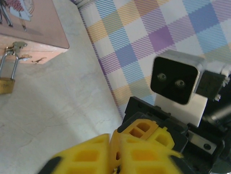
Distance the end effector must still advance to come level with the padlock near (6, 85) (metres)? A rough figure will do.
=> around 0.15 m
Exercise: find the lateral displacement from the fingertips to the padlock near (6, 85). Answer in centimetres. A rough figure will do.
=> left 18 cm
